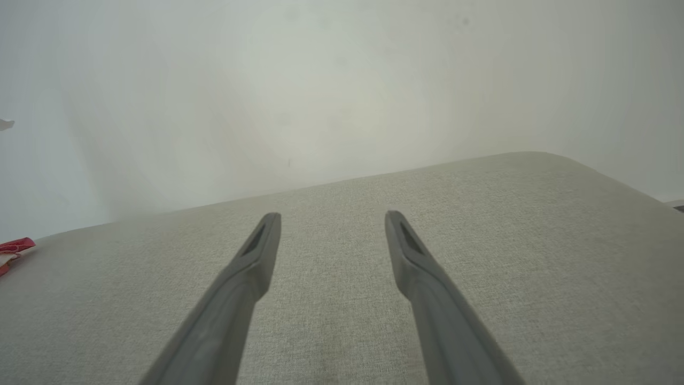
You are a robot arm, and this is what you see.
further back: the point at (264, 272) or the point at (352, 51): The point at (352, 51)
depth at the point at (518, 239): 24.1 centimeters
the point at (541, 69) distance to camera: 49.2 centimeters
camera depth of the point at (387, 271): 23.2 centimeters
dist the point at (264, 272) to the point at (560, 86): 68.5 centimeters
